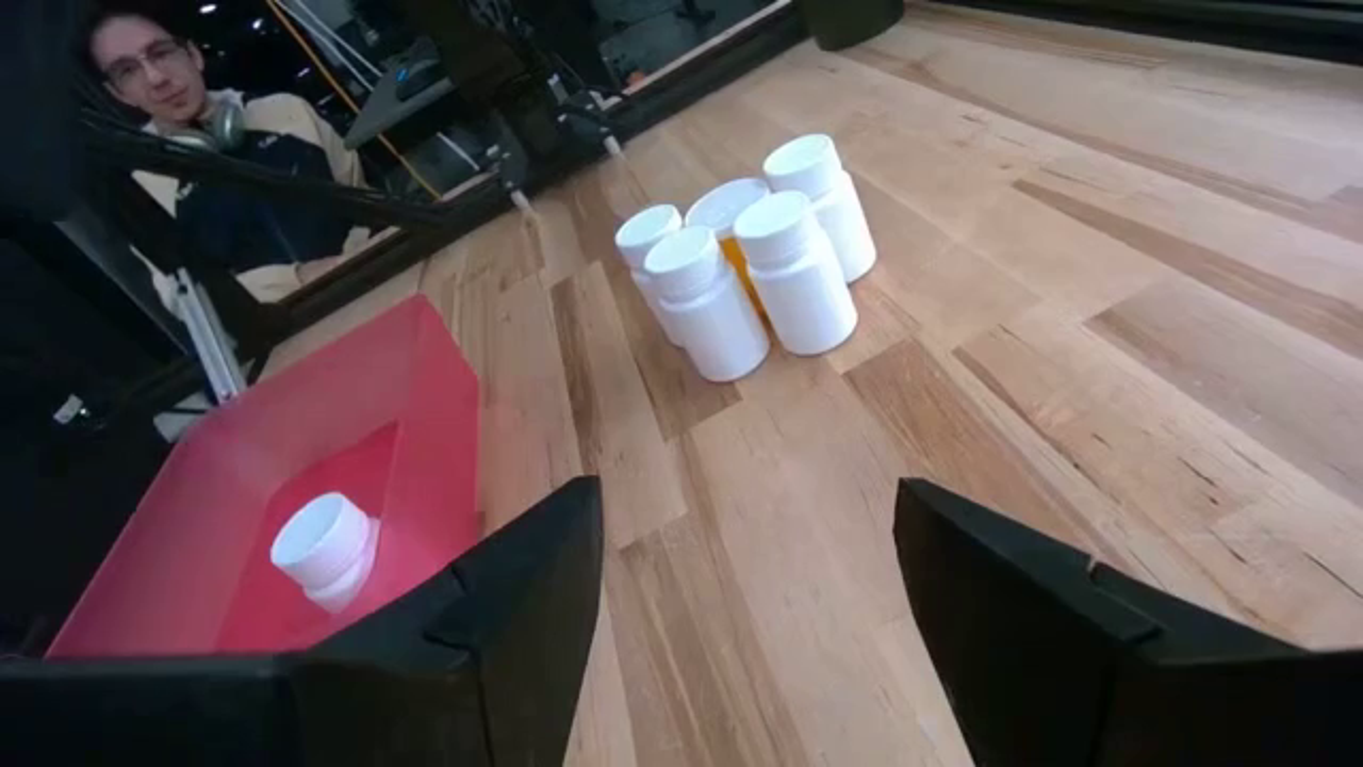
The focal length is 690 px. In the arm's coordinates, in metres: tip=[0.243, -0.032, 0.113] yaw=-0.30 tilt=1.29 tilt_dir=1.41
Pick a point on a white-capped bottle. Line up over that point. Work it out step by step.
White-capped bottle: pixel (801, 169)
Going straight down, the gripper lands: below the image
Offset right in the image ≈ 0.018 m
Offset up in the image ≈ 0.246 m
Image right, in the arm's axes = (cos(yaw), sin(yaw)) = (cos(-0.30), sin(-0.30)) = (0.955, -0.296)
Image up, in the arm's axes = (-sin(yaw), cos(yaw)) = (0.296, 0.955)
Move = offset right × image right + offset up × image up = 0.018 × (0.955, -0.296) + 0.246 × (0.296, 0.955) = (0.090, 0.230) m
Goal = tip + move = (0.243, -0.032) + (0.090, 0.230) = (0.333, 0.198) m
Length of the move = √(0.090² + 0.230²) = 0.247 m
Lined up before the move (within 0.02 m)? 0.247 ≥ 0.02, so no
